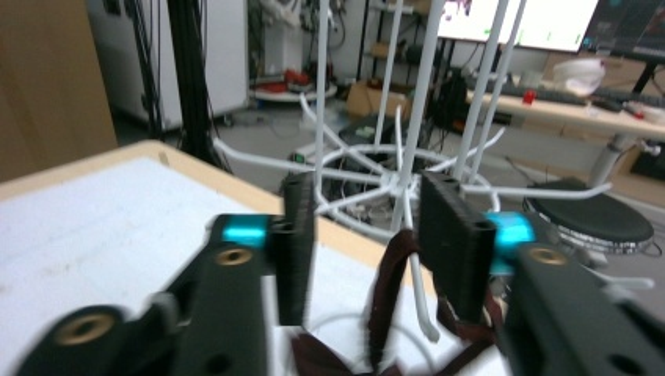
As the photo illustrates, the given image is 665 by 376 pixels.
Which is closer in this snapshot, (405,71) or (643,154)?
(643,154)

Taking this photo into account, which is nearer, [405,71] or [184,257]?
[184,257]

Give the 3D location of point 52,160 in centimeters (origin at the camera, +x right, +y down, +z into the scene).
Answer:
(-131.6, -12.7, 159.2)

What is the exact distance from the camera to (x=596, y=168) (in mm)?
1602

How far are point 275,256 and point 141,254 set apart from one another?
38.5 centimetres

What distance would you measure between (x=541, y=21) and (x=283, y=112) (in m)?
1.981

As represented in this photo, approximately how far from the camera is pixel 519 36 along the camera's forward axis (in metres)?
1.423

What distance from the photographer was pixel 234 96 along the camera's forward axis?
2526 millimetres

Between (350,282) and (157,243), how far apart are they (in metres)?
0.239

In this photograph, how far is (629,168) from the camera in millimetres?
2017

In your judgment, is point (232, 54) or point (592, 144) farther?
point (232, 54)

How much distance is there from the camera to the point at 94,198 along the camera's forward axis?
1.598 feet

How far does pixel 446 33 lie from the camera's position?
151.7 centimetres

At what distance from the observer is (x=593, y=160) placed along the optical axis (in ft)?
5.364

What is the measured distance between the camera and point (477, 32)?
1.470 meters

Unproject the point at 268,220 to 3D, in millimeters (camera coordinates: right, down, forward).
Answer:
(-16, 8, 85)

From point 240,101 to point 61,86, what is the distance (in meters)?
1.198

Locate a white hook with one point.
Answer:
(416, 289)
